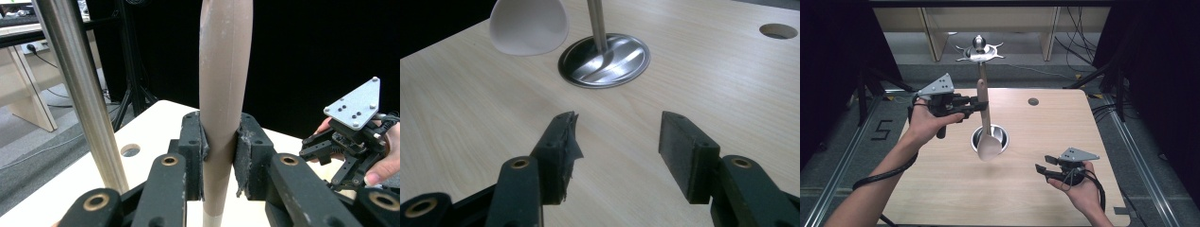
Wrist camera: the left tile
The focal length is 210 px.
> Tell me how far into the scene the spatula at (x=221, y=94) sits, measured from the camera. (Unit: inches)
3 in
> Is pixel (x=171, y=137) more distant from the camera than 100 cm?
no
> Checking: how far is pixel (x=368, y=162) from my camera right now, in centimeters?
26 cm
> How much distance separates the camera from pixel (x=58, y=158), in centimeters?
129 cm
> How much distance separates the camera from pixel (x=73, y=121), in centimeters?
160 cm
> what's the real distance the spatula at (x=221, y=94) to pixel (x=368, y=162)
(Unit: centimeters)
28 cm
